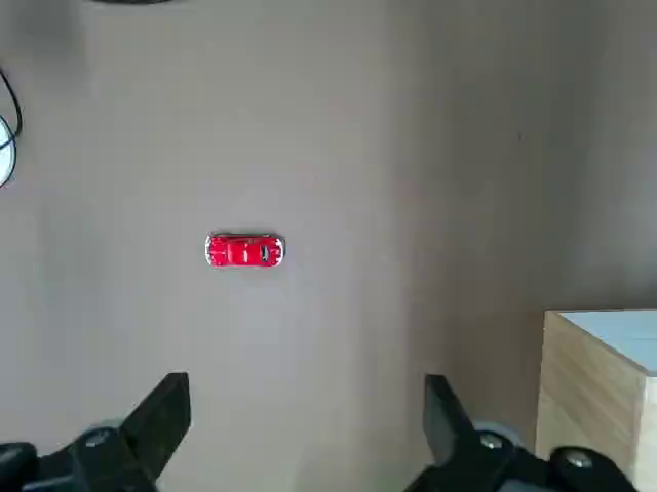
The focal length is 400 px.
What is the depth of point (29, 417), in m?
0.675
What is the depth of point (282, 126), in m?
0.574
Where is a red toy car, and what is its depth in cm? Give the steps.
Location: (245, 250)
Opposite edges: (205, 250), (285, 250)
Span in pixels = 285 − 205 = 80 px
Real span ≈ 12.0 cm
Distance = focal length × real span / span in pixels = 400 × 12.0 / 80 = 60.0 cm
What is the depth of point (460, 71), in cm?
55.2
